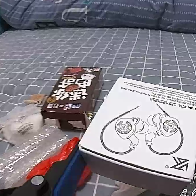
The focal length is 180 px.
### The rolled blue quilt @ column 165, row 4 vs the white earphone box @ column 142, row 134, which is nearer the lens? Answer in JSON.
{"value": "white earphone box"}

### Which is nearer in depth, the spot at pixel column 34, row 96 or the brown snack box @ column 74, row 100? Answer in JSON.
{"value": "brown snack box @ column 74, row 100"}

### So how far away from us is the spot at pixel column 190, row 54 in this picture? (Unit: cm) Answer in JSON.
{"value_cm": 53.4}

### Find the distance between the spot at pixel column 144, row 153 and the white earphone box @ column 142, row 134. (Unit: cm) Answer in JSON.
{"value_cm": 1.2}

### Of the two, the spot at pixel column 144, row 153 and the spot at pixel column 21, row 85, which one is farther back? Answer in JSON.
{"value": "spot at pixel column 21, row 85"}

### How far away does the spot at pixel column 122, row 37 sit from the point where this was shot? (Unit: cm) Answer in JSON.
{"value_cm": 70.1}

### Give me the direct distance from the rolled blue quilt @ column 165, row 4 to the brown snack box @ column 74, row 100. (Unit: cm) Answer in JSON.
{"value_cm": 61.1}

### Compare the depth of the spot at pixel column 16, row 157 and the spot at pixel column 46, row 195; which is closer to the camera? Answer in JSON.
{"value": "spot at pixel column 46, row 195"}

